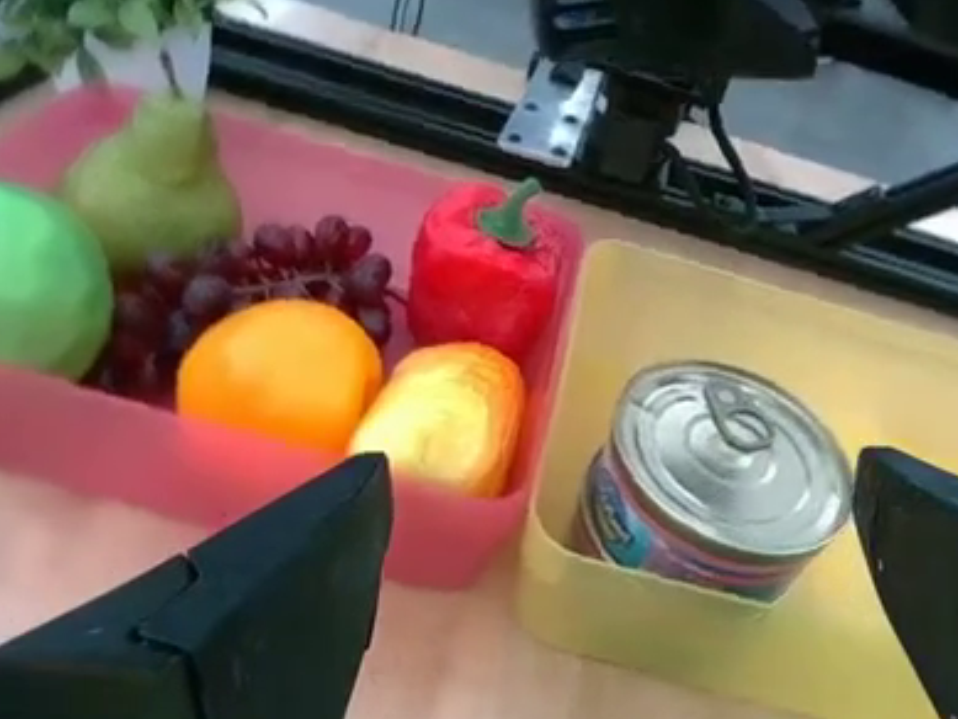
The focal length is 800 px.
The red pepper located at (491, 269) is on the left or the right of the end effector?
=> Left.
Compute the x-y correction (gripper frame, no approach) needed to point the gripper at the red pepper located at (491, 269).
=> 3.5 centimetres left, then 3.3 centimetres down.
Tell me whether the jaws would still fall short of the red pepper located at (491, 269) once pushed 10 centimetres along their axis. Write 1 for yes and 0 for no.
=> 1
